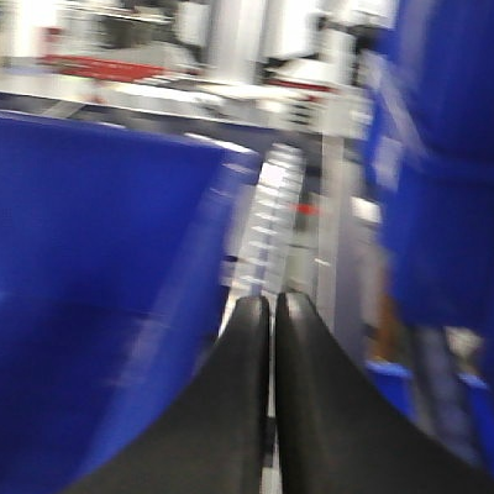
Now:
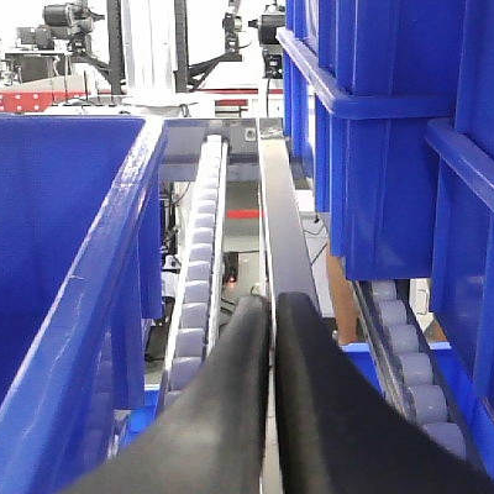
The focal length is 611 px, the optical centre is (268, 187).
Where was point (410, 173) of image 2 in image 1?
[481, 235]
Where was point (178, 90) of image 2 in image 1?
[256, 81]
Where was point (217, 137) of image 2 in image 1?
[294, 150]
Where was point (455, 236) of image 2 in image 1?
out of view
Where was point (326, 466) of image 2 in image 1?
on the gripper
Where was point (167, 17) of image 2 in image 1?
[259, 9]
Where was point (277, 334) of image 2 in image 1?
on the gripper
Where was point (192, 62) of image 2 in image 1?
[275, 55]
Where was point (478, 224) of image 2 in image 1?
out of view
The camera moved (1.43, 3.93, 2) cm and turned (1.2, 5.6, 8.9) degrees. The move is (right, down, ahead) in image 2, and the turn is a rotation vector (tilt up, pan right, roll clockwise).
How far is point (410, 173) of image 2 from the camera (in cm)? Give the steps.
Match in image 1: (481, 235)
Lens distortion: small
With the camera's turn undone = (481, 235) rotated by (-1.2, -5.6, -8.9) degrees = (422, 218)
Shift in y = 218 - 173 = 45 px
Pixels from centre = 218 - 187 = 31 px
Depth = (focal length · move down - pixels from centre · move ahead) / shift = (611 · 3.93 - 31 · 2) / 45 = (2401.23 - 62) / 45 = 2339.23 / 45 = 52.0 cm
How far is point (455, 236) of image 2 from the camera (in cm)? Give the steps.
Match in image 1: out of view, so can't triangulate
Depth by eye ≈ 47.3 cm
